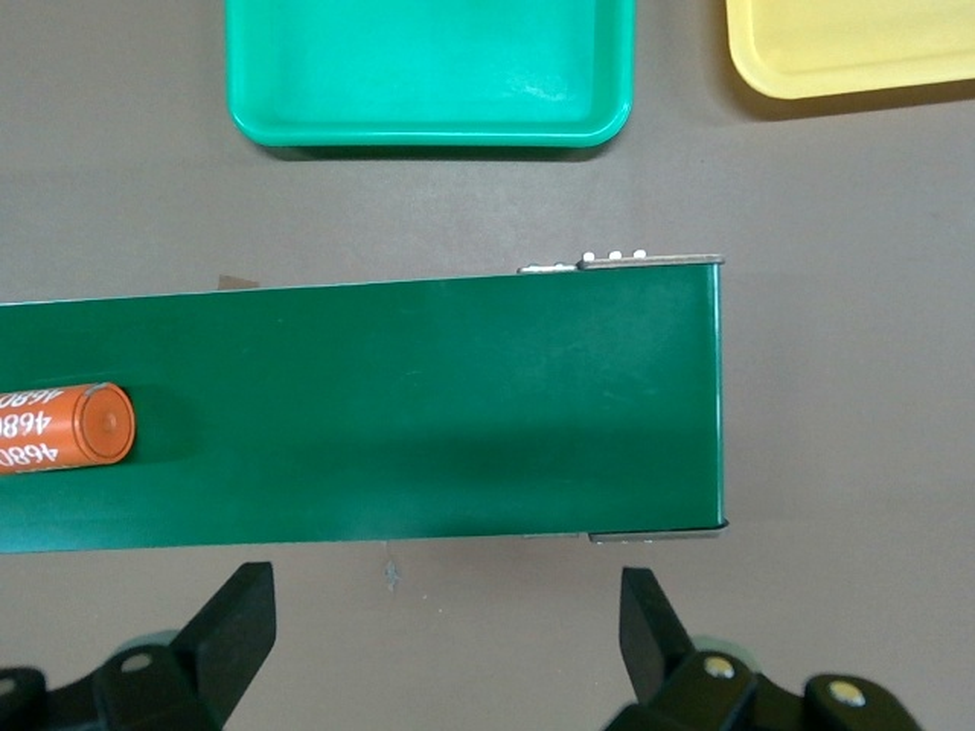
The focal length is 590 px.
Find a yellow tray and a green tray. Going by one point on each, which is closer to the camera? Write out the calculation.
Yellow tray: pixel (797, 49), depth ≈ 37.2 cm
Green tray: pixel (520, 404), depth ≈ 33.2 cm
Comparison: 33.2 < 37.2
Closer to the camera: green tray
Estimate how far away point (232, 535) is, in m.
0.34
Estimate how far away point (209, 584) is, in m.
0.42
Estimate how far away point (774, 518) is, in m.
0.40
